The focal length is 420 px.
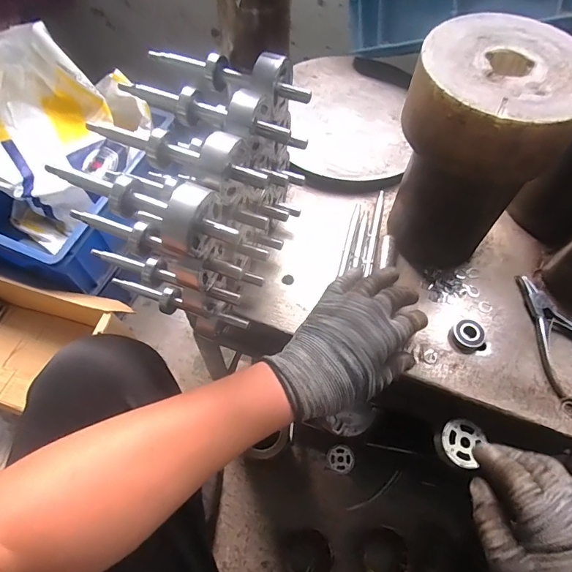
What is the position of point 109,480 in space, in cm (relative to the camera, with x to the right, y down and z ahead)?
(-13.0, 14.3, 30.6)

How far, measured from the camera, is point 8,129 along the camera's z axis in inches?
31.51

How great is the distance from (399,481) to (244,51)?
73.1cm

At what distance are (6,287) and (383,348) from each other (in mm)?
777

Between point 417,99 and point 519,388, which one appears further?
point 519,388

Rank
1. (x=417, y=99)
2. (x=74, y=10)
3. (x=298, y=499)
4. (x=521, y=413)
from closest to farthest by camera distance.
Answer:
(x=417, y=99) < (x=521, y=413) < (x=298, y=499) < (x=74, y=10)

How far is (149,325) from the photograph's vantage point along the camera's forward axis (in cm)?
92.9

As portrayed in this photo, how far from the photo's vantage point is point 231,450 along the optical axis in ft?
1.166

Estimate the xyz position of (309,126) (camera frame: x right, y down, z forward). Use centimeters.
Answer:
(3.3, -22.9, 59.7)

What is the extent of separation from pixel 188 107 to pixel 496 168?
0.873ft

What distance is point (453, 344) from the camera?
45.7 cm

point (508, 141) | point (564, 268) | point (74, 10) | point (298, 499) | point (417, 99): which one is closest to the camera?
point (508, 141)

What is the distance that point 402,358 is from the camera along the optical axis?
0.414 meters

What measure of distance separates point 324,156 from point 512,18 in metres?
0.253

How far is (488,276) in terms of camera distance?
499mm

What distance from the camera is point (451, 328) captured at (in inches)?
18.31

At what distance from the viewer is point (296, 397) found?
371 mm

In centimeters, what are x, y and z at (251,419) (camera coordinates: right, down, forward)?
(-2.9, 11.6, 36.0)

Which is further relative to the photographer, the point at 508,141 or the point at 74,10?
the point at 74,10

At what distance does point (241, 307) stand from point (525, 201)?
373 mm

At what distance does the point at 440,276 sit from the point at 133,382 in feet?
1.197

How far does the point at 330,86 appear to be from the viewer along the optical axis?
63.3cm

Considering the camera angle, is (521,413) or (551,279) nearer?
(521,413)
